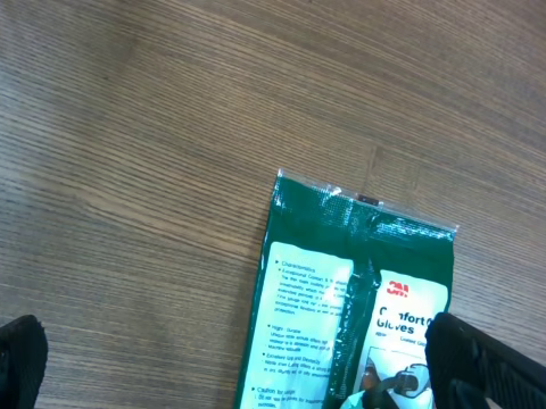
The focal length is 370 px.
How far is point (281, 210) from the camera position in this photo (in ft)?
0.732

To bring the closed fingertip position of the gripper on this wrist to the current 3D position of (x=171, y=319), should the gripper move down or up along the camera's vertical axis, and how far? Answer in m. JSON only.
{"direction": "down", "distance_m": 0.029}

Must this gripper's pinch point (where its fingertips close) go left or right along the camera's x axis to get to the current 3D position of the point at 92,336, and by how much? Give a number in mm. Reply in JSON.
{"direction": "left", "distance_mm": 84}

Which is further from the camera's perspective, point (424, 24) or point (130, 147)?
point (424, 24)

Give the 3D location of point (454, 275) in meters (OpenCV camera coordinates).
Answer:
(0.126, 0.050, 0.270)

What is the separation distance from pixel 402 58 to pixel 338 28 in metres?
0.052

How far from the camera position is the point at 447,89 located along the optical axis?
0.282m

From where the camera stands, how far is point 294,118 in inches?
9.23

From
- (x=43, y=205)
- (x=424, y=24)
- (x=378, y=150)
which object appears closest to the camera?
(x=43, y=205)

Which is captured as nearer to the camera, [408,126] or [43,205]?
[43,205]

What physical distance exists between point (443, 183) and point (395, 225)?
0.054 m

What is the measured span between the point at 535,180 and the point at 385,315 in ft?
0.587

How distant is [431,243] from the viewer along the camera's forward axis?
26.0 cm

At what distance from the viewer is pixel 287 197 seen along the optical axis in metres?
0.226

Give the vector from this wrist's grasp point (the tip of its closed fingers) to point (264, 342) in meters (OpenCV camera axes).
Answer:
(0.005, 0.042, 0.107)

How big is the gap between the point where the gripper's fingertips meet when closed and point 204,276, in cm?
11.5

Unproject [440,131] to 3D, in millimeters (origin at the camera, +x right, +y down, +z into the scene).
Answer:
(119, -53, 276)

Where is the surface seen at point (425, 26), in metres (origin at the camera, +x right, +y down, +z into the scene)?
(0.111, -0.130, 0.279)

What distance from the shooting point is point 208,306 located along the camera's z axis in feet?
0.675

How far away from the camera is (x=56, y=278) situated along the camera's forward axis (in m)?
0.178

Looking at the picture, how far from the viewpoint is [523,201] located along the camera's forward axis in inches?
11.81

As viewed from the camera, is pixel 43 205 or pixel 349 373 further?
pixel 349 373

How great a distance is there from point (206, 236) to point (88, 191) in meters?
0.068

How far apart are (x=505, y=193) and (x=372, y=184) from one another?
11.7cm

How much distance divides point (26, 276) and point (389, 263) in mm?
206

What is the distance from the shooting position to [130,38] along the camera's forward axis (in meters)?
0.202

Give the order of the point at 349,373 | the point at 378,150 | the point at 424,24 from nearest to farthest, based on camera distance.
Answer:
1. the point at 349,373
2. the point at 378,150
3. the point at 424,24
